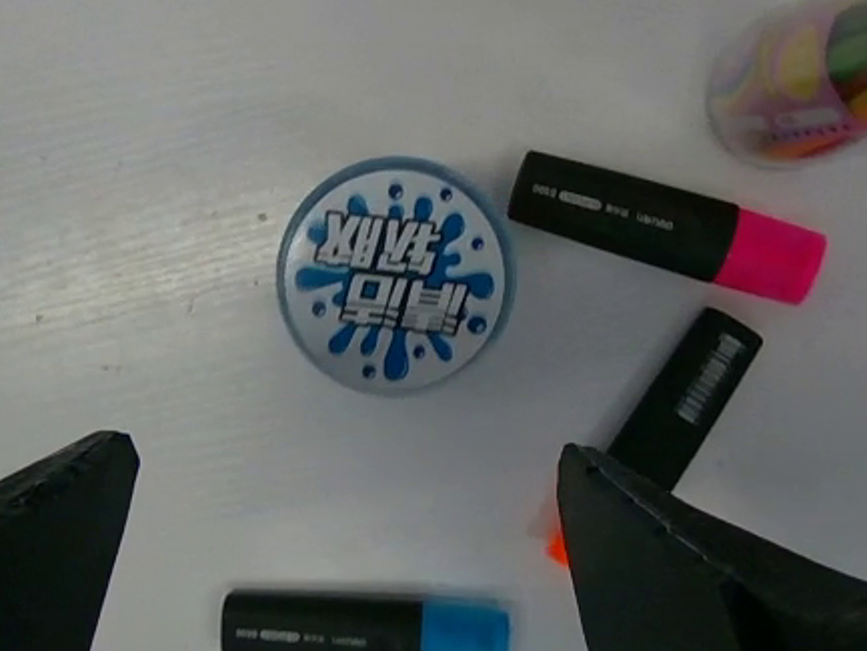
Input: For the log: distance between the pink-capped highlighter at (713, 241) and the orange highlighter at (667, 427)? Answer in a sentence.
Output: It comes to 6.4 cm.
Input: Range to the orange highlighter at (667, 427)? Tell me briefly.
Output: Roughly 27.1 cm from the viewpoint.
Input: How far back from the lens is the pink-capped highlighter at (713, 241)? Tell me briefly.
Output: Looks like 25.9 cm.
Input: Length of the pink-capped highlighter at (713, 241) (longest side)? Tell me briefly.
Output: About 10.5 cm.
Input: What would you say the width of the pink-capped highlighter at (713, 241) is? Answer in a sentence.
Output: It's about 2.5 cm across.
